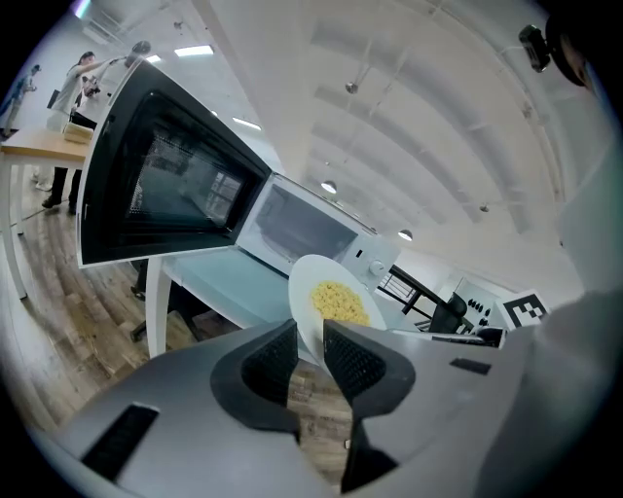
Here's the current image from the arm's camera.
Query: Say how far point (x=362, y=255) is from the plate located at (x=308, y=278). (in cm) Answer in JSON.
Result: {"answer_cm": 29.4}
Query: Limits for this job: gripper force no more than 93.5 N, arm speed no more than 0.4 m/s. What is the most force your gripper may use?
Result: 93.5 N
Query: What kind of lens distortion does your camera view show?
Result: Strong fisheye distortion
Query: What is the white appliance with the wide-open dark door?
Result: A microwave oven
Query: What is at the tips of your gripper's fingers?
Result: A white plate with small yellow pieces of food on it is at the fingertips.
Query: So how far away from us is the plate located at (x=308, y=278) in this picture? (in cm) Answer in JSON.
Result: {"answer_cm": 14.6}
